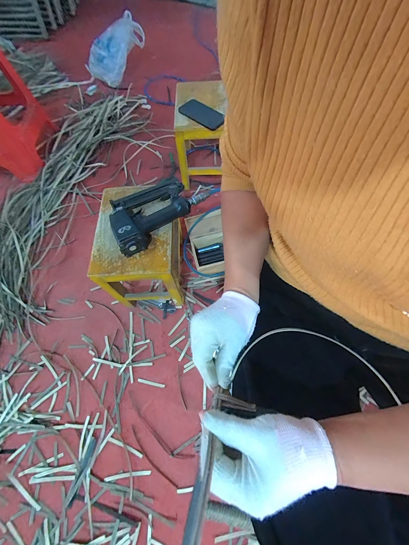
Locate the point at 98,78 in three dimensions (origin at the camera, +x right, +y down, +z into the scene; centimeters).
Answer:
(-59.8, -109.8, 128.5)

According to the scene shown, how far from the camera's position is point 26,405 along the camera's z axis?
0.64 m

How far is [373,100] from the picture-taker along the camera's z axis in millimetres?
122

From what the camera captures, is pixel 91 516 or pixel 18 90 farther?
pixel 18 90

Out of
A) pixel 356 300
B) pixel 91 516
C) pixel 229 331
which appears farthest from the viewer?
pixel 91 516

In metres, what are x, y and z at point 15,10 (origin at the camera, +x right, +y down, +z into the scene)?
(-1.172, -1.622, 1.411)

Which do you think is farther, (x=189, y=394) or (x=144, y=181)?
(x=144, y=181)

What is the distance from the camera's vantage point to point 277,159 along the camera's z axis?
177 mm

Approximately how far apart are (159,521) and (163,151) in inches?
50.84

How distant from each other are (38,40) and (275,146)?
2.18 meters

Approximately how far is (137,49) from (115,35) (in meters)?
0.16

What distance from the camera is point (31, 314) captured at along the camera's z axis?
29.78 inches

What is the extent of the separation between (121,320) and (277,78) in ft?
2.45

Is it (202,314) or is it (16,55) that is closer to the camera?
(202,314)

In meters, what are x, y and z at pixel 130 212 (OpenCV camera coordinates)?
(-0.190, -0.154, 0.586)

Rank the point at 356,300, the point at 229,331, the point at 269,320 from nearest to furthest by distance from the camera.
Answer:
the point at 356,300 < the point at 229,331 < the point at 269,320

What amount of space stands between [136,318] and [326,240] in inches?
26.94

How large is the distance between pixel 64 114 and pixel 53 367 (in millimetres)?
1234

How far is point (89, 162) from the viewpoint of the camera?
103.0cm

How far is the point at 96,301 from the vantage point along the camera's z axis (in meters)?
0.78

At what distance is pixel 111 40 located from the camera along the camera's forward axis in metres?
1.18

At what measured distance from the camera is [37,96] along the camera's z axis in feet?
3.87

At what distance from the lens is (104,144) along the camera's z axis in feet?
3.56
